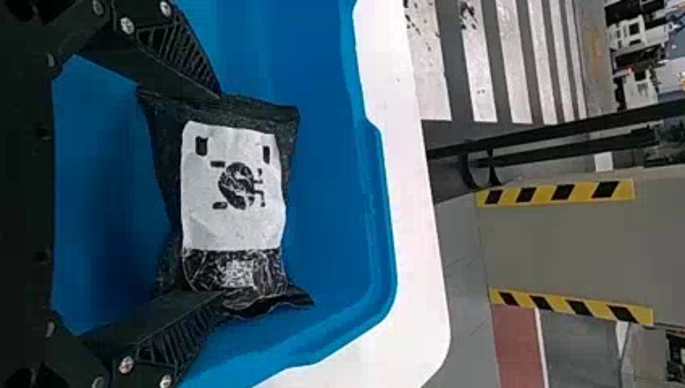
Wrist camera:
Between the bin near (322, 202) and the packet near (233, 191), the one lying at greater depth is the bin.
